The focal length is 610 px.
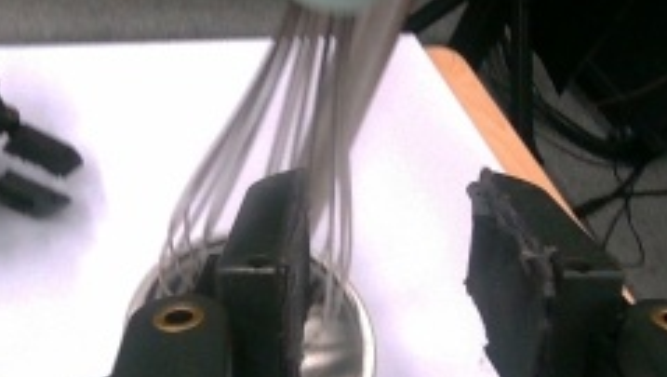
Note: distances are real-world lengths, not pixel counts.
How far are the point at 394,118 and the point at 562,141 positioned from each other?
1250mm

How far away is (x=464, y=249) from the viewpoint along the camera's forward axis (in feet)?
1.458

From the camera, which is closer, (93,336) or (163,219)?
(93,336)

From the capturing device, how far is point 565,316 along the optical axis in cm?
7.4

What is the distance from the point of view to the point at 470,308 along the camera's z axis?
0.414m

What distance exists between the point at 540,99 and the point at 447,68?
106.4 cm

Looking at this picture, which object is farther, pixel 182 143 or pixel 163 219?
pixel 182 143

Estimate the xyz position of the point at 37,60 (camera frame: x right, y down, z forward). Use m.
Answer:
(-0.219, -0.095, 0.449)

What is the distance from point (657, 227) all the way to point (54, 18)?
1466 millimetres

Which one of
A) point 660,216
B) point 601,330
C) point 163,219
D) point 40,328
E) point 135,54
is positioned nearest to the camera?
point 601,330

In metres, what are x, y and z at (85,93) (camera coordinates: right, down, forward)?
(-0.181, -0.069, 0.441)

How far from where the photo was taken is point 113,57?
47.1cm

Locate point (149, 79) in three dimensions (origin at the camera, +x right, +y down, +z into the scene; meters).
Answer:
(-0.142, -0.084, 0.468)

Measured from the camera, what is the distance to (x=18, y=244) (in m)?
0.356

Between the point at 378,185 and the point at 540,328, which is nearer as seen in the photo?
the point at 540,328

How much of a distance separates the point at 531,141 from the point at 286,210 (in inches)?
60.42

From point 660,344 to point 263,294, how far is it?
45 millimetres

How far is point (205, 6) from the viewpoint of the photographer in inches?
53.05

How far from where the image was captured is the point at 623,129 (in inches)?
64.16

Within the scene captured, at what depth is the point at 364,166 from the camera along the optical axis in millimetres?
472

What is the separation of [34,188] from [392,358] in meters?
0.230

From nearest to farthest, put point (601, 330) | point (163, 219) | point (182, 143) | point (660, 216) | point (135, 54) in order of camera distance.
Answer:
point (601, 330)
point (163, 219)
point (182, 143)
point (135, 54)
point (660, 216)

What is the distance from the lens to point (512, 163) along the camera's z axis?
542mm
